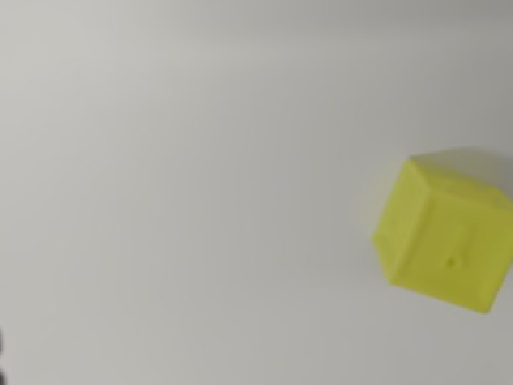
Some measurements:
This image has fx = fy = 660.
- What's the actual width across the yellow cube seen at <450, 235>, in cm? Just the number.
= 7.0
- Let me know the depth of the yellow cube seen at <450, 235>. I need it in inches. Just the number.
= 12.7
